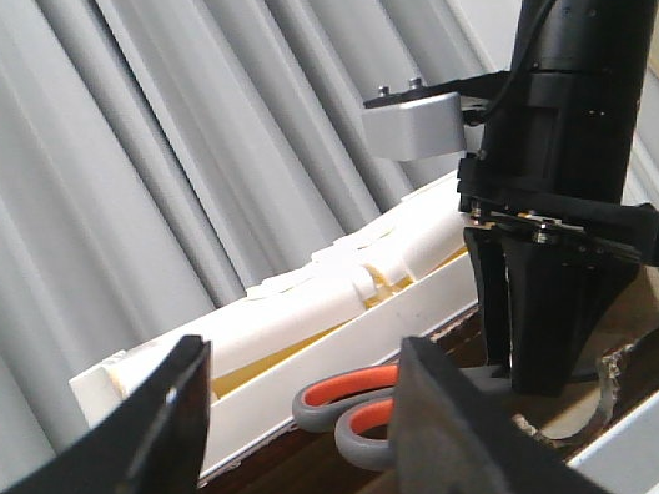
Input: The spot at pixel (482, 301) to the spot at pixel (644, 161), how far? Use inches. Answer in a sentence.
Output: The segment joining the spot at pixel (482, 301) and the spot at pixel (644, 161) has a length of 42.9 inches.
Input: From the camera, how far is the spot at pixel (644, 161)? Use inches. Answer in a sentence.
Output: The scene depth at the spot at pixel (644, 161) is 48.2 inches.
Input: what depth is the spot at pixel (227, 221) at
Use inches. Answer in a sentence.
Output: The spot at pixel (227, 221) lies at roughly 34.4 inches from the camera.
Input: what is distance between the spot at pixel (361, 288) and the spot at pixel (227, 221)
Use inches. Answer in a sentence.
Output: In the real scene, the spot at pixel (361, 288) and the spot at pixel (227, 221) are separated by 21.9 inches, point to point.
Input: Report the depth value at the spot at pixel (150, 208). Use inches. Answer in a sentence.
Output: From where the picture was taken, the spot at pixel (150, 208) is about 33.1 inches away.
